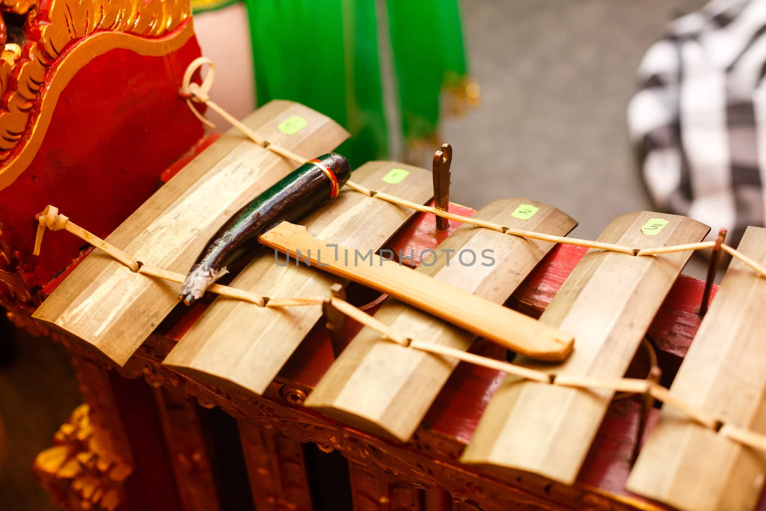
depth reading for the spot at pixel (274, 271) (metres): 0.680
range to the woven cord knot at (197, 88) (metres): 0.806
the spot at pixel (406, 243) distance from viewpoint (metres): 0.733
